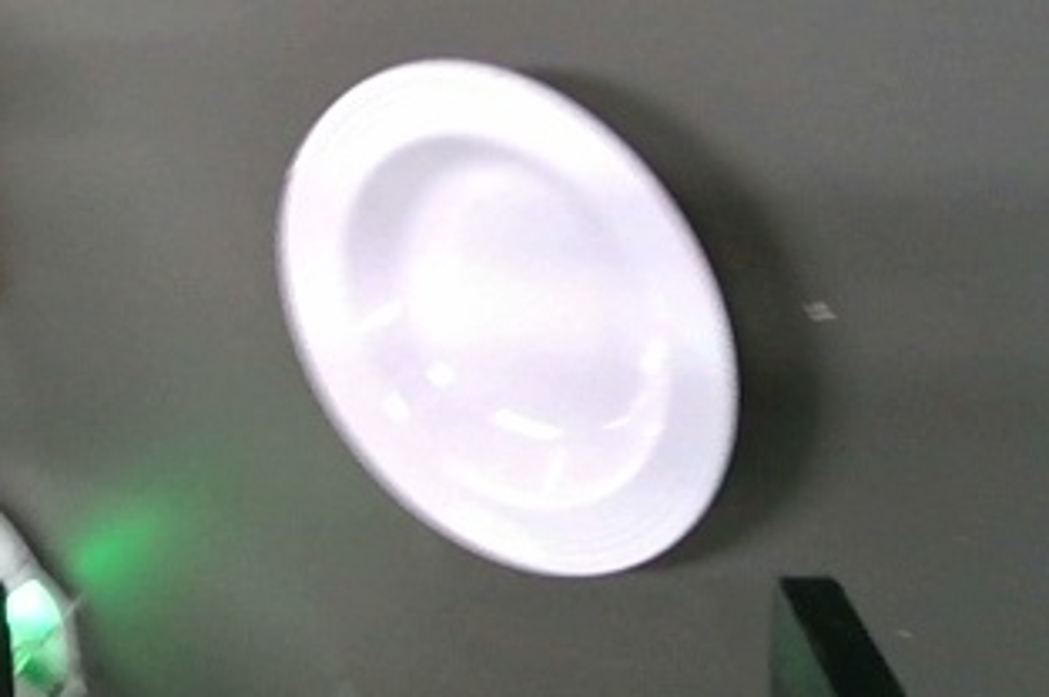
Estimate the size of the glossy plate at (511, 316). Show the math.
True size ≈ 21.8 cm
Edges: (384, 71), (633, 569)
Apparent size = √((633 - 384)² + (569 - 71)²) = 557 px
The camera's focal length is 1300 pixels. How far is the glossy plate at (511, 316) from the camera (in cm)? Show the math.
Depth = focal length × true size / apparent size = 1300 × 21.8 / 557 = 50.9 cm
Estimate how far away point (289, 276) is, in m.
0.580
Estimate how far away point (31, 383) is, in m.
0.827
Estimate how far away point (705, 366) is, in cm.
45.7
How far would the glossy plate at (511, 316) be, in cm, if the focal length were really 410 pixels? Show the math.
Depth = focal length × true size / apparent size = 410 × 21.8 / 557 = 16.0 cm
